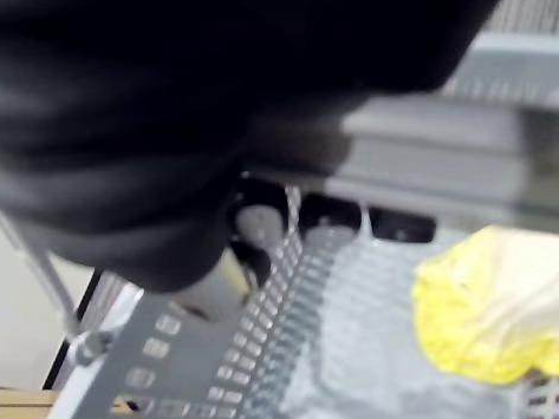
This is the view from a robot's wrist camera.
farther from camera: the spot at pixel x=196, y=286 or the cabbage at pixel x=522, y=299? the cabbage at pixel x=522, y=299
